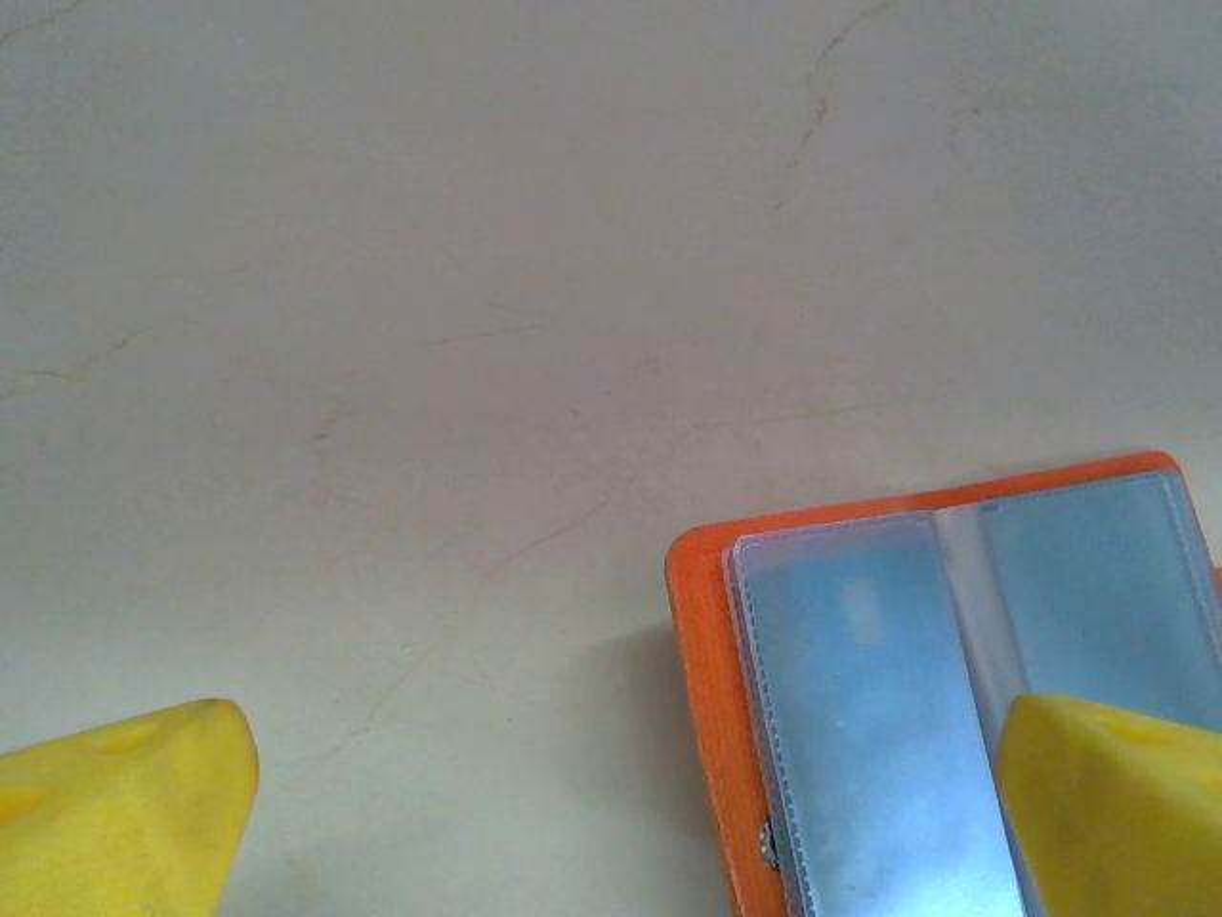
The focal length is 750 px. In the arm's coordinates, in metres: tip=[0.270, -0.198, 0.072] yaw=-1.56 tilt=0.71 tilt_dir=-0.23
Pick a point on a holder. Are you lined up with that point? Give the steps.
Holder: pixel (697, 652)
Where the gripper would land if lowered straight down: (565, 701)
Error right in the image ≈ 0.016 m
Error up in the image ≈ 0.010 m
Image right, in the arm's axes = (cos(yaw), sin(yaw)) = (cos(-1.56), sin(-1.56)) = (0.011, -1.000)
Image up, in the arm's axes = (-sin(yaw), cos(yaw)) = (1.000, 0.011)
Move = error right × image right + error up × image up = 0.016 × (0.011, -1.000) + 0.010 × (1.000, 0.011) = (0.010, -0.016) m
Goal = tip + move = (0.270, -0.198) + (0.010, -0.016) = (0.280, -0.214) m
Length of the move = √(0.010² + (-0.016)²) = 0.019 m
Lined up (within 0.02 m)? 0.019 < 0.02, so yes
